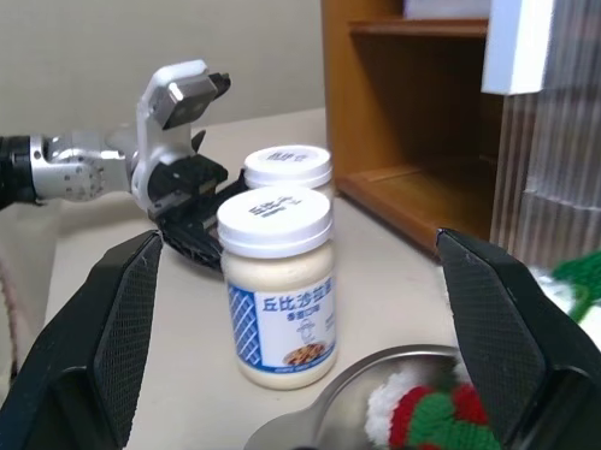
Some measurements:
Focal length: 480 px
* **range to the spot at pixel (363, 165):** 47.3 cm
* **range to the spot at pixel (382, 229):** 42.4 cm
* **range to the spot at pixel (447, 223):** 37.2 cm
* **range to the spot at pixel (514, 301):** 8.1 cm
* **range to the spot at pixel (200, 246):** 34.0 cm
